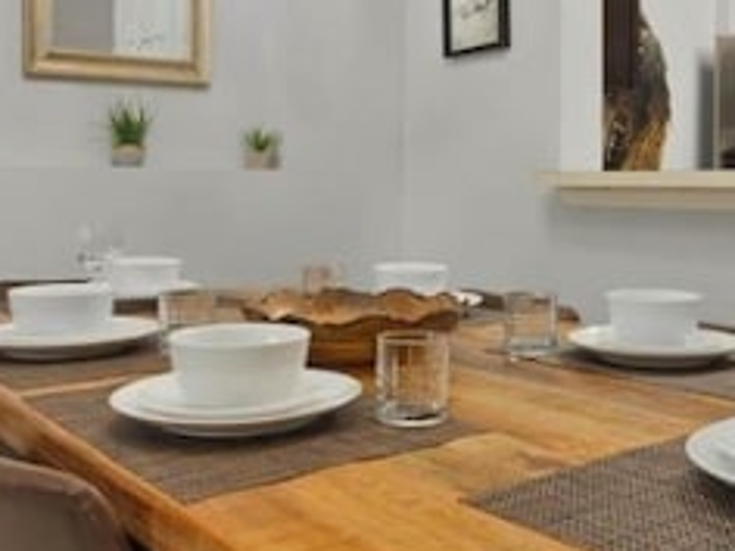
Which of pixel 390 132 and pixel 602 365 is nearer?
pixel 602 365

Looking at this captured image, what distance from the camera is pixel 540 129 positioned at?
295 cm

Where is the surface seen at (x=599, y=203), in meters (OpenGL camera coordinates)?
(0.70, 0.21, -2.74)

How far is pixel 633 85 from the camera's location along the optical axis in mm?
3107

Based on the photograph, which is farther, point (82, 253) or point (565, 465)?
point (82, 253)

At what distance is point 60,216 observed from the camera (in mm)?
2879

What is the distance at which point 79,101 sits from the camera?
2.98 m

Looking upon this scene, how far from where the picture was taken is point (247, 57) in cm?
324

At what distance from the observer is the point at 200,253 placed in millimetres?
3112

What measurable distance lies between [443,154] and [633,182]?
3.17 ft

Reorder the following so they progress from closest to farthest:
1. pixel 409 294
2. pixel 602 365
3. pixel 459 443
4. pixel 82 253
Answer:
1. pixel 459 443
2. pixel 602 365
3. pixel 409 294
4. pixel 82 253

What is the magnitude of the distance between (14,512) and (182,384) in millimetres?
217

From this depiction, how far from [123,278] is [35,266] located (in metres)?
0.79

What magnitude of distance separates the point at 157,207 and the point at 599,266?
1.37 meters

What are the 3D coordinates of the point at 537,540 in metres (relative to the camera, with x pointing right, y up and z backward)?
(0.13, -0.20, -0.72)

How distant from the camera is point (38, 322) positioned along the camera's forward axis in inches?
62.6

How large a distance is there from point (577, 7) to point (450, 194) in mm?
822

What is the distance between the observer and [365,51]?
11.2 ft

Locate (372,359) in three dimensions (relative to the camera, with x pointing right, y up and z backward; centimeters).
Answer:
(2, -12, -145)

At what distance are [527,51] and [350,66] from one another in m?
0.71

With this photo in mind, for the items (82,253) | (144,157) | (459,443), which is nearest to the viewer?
(459,443)

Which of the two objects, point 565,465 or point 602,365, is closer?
point 565,465

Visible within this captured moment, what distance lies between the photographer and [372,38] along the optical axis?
3.42 meters
